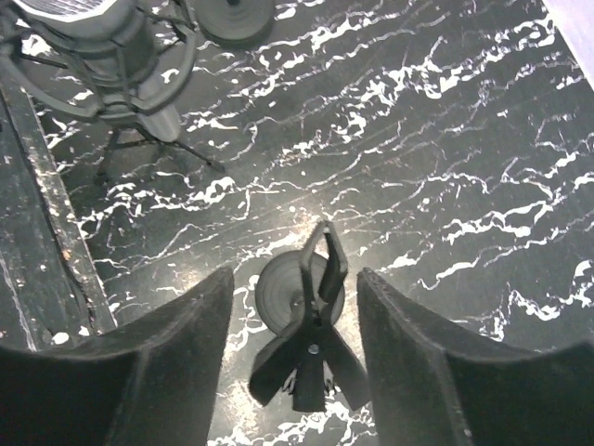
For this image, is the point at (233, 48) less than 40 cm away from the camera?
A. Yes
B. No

B

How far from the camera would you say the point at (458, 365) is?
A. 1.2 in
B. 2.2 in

B

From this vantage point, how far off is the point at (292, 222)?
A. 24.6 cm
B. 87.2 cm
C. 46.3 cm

C

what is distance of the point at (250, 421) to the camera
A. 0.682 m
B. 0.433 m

B

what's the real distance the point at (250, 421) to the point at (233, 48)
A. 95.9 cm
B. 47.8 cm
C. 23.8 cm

B

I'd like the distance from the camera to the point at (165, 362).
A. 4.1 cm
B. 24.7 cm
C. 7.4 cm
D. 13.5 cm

C

